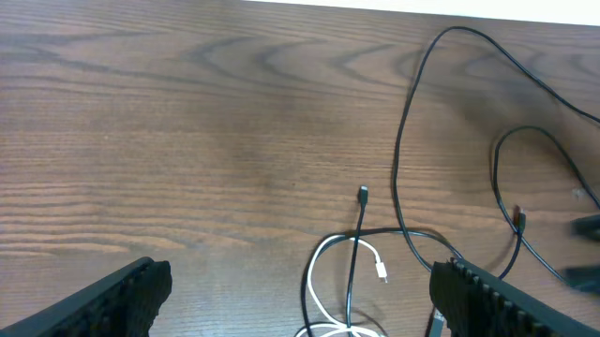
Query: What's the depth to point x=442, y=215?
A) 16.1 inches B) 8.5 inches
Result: A)
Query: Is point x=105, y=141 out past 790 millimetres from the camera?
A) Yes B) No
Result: B)
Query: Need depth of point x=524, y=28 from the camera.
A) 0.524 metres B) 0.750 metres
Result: A)
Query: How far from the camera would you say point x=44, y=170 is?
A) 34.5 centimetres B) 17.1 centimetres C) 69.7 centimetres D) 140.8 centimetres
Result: A)
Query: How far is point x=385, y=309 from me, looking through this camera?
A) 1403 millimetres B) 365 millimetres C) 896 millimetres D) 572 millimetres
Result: B)
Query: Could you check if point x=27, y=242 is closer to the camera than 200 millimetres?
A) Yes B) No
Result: B)
